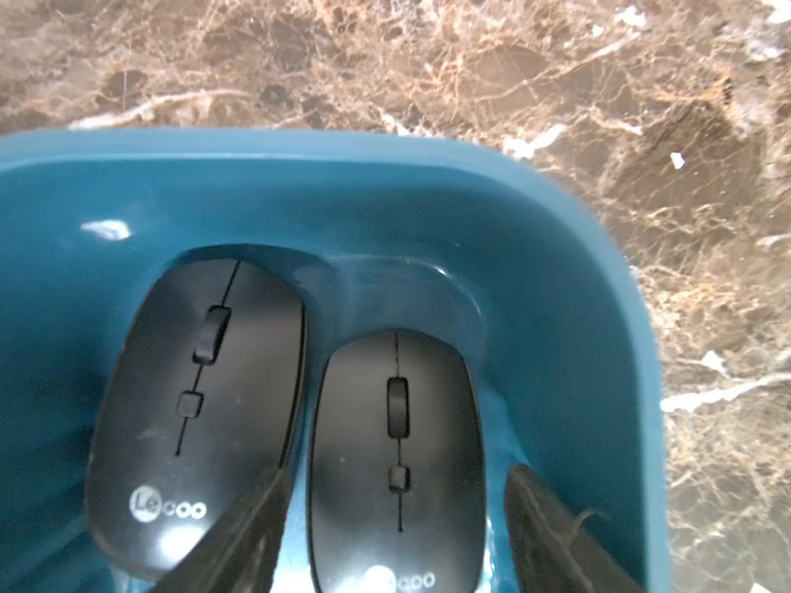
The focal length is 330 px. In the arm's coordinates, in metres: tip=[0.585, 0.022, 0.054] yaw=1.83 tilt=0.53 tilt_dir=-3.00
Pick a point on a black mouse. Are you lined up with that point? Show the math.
Black mouse: at (398, 449)
Going straight down, the gripper lands at: (396, 485)
Gap right in the image: about 0.000 m
Gap up in the image: about 0.009 m
Image right, in the arm's axes = (cos(yaw), sin(yaw)) = (cos(1.83), sin(1.83)) = (-0.256, 0.967)
Image up, in the arm's axes = (-sin(yaw), cos(yaw)) = (-0.967, -0.256)
Move = gap right * image right + gap up * image up = 0.000 * (-0.256, 0.967) + 0.009 * (-0.967, -0.256) = (-0.009, -0.002) m
Target = tip + move = (0.585, 0.022) + (-0.009, -0.002) = (0.576, 0.020) m
Length of the move = sqrt((-0.009)^2 + (-0.002)^2) = 0.009 m
Lined up (within 0.02 m)? 0.009 < 0.02, so yes
